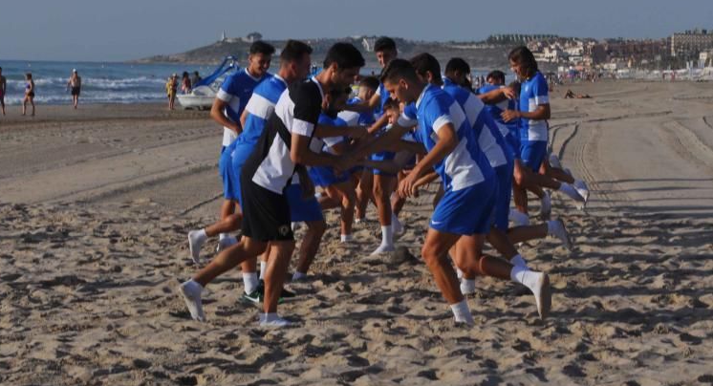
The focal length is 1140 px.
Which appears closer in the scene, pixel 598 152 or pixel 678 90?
pixel 598 152

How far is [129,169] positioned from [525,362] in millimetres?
12385

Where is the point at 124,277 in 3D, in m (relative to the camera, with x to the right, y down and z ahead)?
(-1.77, 0.65, 8.76)

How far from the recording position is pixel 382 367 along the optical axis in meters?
6.10

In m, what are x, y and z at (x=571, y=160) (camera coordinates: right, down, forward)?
(3.67, -0.55, 19.32)

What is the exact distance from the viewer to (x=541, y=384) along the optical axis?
5.71m

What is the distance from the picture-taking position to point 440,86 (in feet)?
24.3

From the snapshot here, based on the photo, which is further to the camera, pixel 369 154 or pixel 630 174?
pixel 630 174

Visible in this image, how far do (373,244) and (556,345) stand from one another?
393 centimetres

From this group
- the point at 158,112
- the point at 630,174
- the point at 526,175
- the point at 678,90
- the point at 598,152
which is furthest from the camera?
the point at 678,90

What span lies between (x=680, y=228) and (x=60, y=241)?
5.87 metres

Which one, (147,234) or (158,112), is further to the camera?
(158,112)

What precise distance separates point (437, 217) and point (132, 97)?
181 ft

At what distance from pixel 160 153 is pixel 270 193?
14.5 metres

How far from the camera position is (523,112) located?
385 inches

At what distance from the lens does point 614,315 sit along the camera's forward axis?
286 inches

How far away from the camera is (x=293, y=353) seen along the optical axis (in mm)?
6405

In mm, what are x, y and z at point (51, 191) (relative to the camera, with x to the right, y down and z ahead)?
(-3879, -19, 14614)

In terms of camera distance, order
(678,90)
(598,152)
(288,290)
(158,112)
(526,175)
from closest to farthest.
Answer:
(288,290) → (526,175) → (598,152) → (158,112) → (678,90)

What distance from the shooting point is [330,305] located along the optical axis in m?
7.75

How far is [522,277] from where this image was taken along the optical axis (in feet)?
22.8

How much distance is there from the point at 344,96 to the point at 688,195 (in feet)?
24.9

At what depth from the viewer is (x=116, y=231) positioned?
11.0 m
